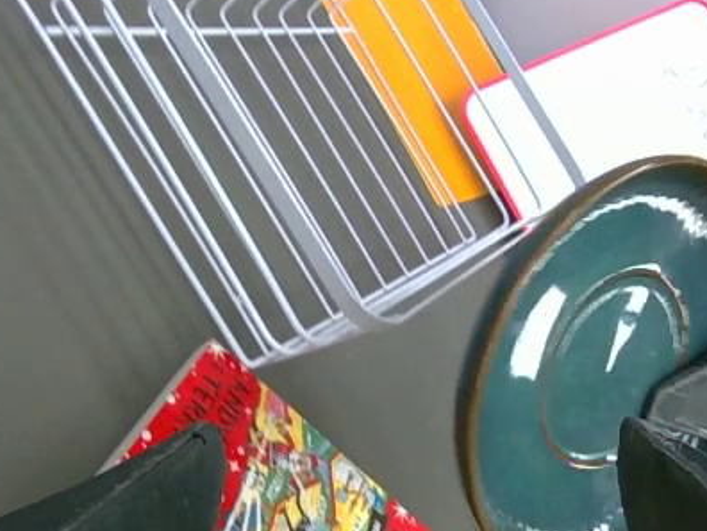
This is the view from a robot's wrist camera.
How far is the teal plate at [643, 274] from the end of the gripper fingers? 11.3 cm
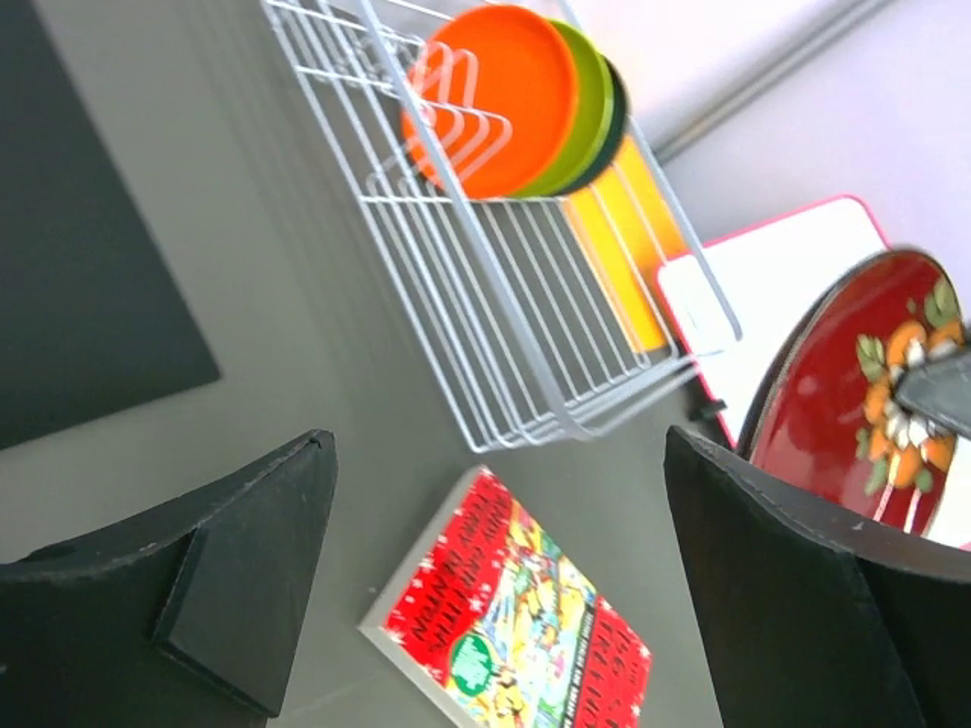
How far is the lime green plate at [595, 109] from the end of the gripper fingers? 40.2 cm
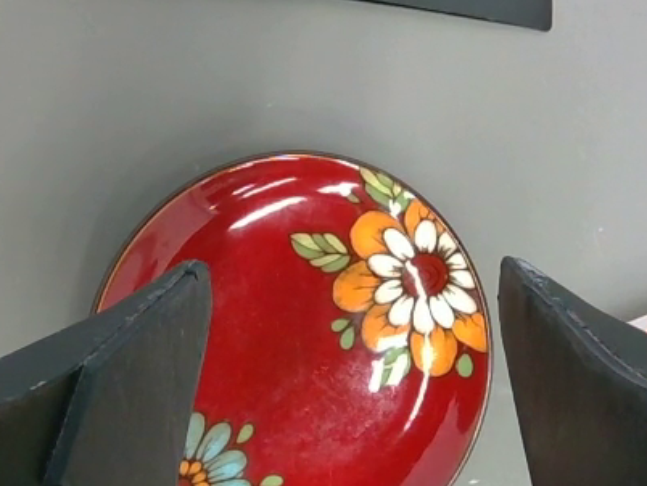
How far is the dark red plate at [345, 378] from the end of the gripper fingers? 11.3 cm
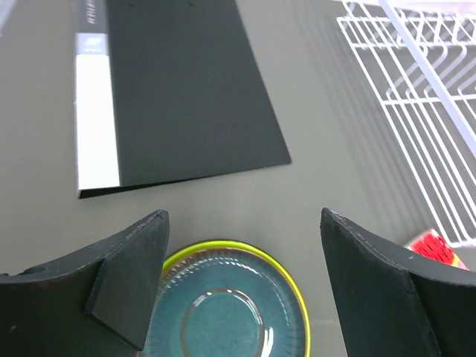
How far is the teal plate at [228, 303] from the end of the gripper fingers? 13.6 cm
